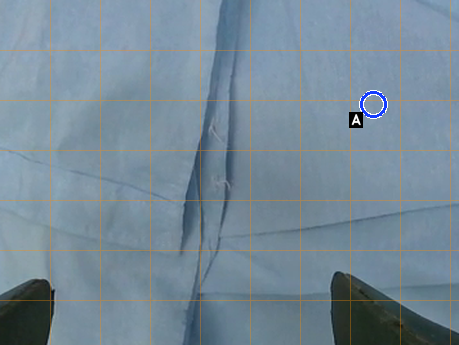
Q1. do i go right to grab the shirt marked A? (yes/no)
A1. Yes.

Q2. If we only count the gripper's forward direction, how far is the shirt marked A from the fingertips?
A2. About 8.8 cm.

